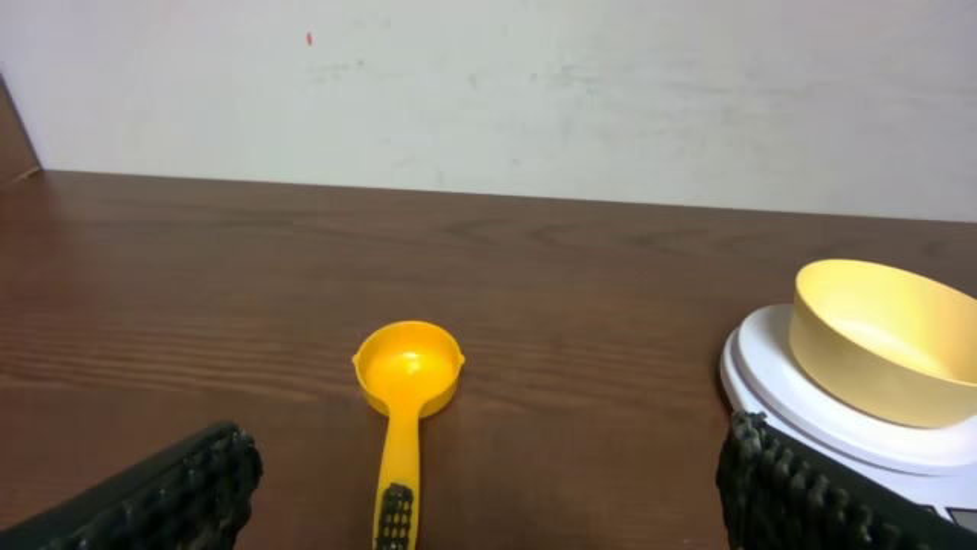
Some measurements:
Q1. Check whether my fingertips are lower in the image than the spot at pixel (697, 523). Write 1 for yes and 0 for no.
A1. 0.

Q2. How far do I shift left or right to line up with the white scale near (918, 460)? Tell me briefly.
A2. Probably 226 millimeters to the right.

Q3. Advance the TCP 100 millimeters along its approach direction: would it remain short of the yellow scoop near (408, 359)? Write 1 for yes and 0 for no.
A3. 1

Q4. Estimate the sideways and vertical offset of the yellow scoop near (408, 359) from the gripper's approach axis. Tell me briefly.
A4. Go 55 millimeters to the left and 123 millimeters down.

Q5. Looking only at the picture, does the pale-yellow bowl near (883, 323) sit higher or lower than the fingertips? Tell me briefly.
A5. In the picture, the pale-yellow bowl near (883, 323) appears higher than the fingertips.

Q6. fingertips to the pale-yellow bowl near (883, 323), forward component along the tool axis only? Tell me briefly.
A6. About 210 millimeters, forward only.

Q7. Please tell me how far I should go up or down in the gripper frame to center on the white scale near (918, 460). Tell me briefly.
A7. Move the gripper 130 millimeters down.

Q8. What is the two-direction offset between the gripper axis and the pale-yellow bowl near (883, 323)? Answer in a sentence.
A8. It's 261 millimeters to the right and 101 millimeters down in the gripper's frame.

